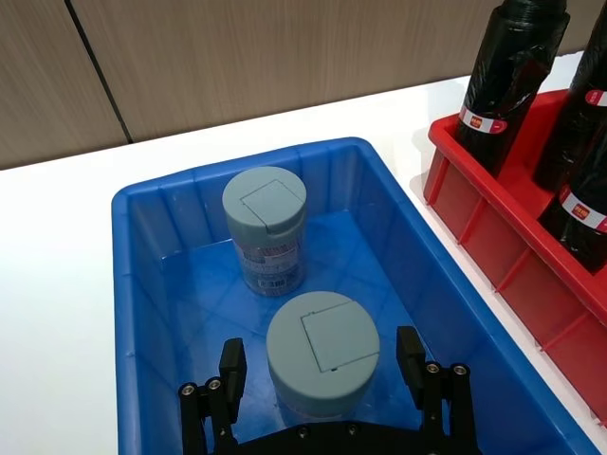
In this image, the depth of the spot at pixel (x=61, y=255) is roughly 0.29 m.
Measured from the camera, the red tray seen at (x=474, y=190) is 0.26 m away.
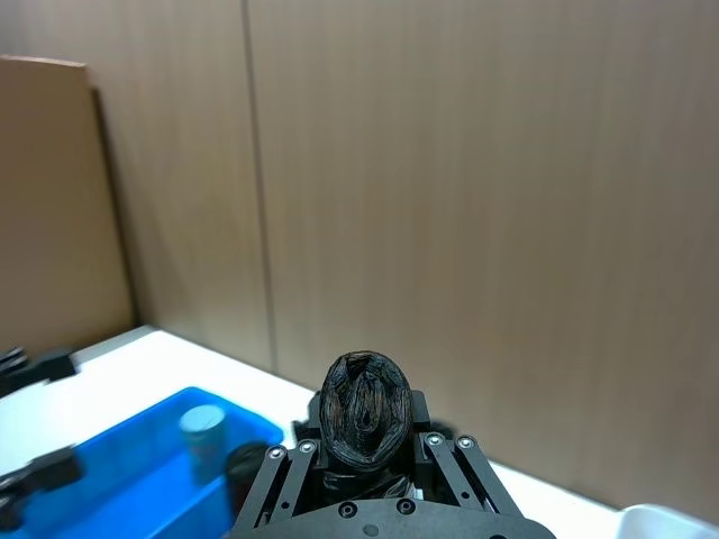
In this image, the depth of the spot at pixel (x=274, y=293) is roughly 0.69 m.
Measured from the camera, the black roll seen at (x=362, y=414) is 0.14 m away.
